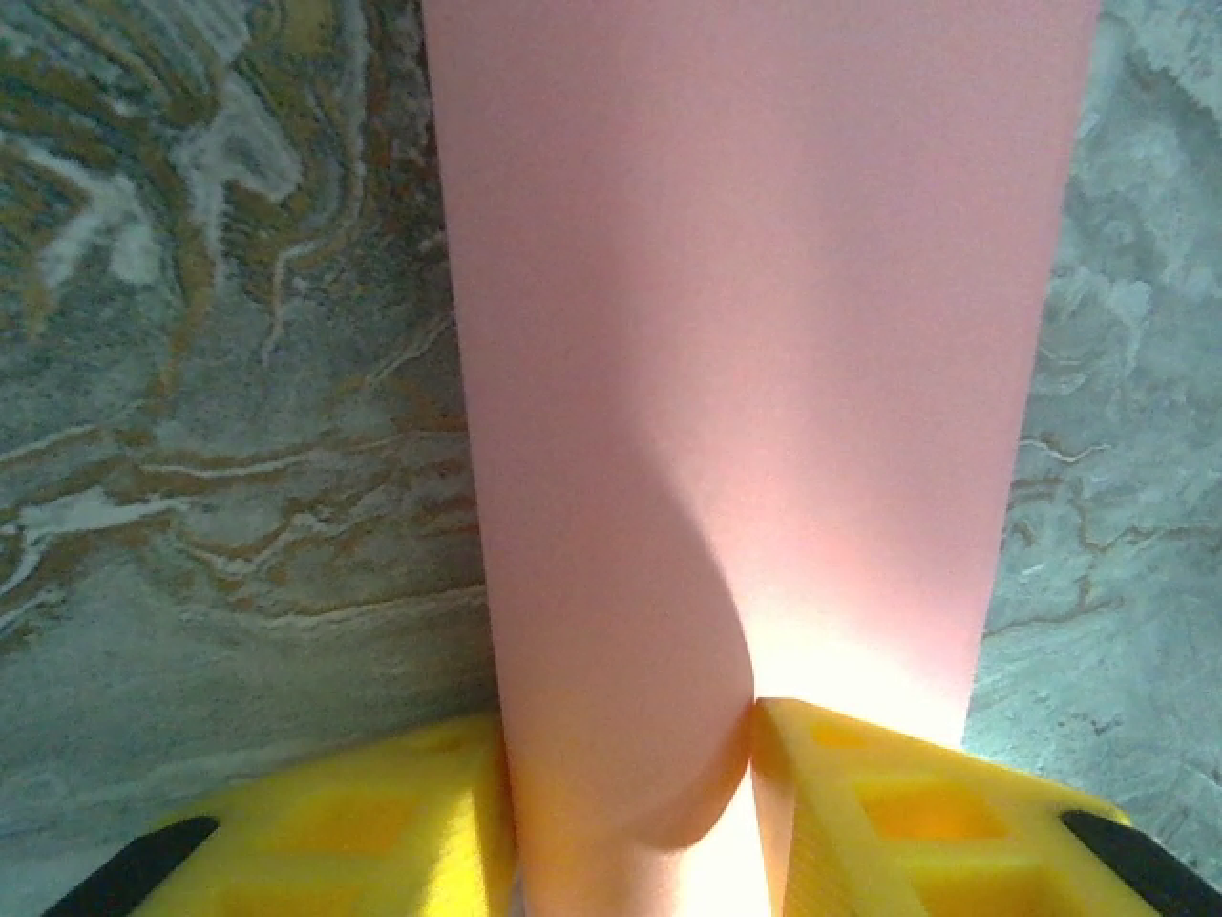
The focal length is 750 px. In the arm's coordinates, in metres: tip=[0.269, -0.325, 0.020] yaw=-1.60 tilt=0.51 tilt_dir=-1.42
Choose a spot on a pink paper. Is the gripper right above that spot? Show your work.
Pink paper: pixel (753, 230)
Where the gripper would land: (630, 741)
Gap right in the image ≈ 0.012 m
Gap up in the image ≈ 0.060 m
Image right, in the arm's axes = (cos(yaw), sin(yaw)) = (cos(-1.60), sin(-1.60)) = (-0.029, -1.000)
Image up, in the arm's axes = (-sin(yaw), cos(yaw)) = (1.000, -0.029)
Move = gap right × image right + gap up × image up = 0.012 × (-0.029, -1.000) + 0.060 × (1.000, -0.029) = (0.060, -0.014) m
Target = tip + move = (0.269, -0.325) + (0.060, -0.014) = (0.329, -0.339) m
Length of the move = √(0.060² + (-0.014)²) = 0.062 m
Lined up (within 0.02 m)? 0.062 ≥ 0.02, so no
